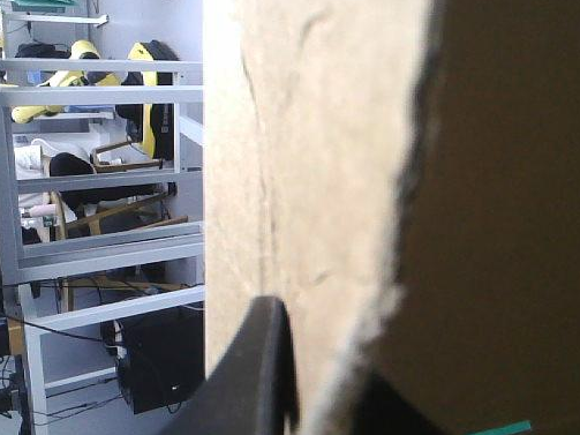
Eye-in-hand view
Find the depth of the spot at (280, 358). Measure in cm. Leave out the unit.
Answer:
9.5
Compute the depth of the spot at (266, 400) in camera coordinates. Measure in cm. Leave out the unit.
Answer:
8.0
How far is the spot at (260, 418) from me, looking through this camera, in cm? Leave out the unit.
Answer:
7.5
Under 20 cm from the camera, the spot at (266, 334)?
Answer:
yes
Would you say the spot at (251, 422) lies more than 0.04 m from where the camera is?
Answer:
yes
